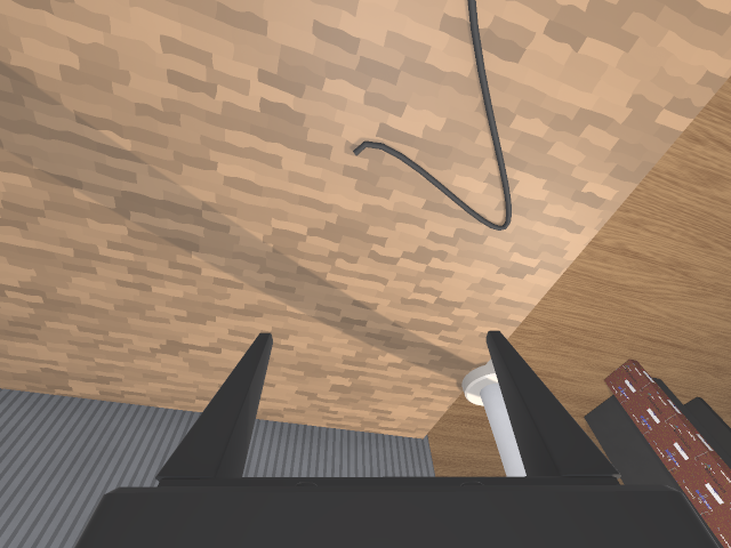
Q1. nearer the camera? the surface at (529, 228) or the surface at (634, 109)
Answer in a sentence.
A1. Of the surface at (529, 228) and the surface at (634, 109), the shallower in depth is the surface at (634, 109).

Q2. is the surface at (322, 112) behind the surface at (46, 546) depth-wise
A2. No

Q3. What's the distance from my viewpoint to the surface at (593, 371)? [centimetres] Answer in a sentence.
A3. In camera coordinates, the surface at (593, 371) has a depth of 189.4 cm.

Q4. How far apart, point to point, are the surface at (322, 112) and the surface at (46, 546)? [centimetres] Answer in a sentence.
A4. The surface at (46, 546) lies at a distance from the surface at (322, 112) of about 59.0 cm.

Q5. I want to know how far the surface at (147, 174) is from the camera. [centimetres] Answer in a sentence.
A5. The camera sees the surface at (147, 174) at a depth of 30.6 cm.

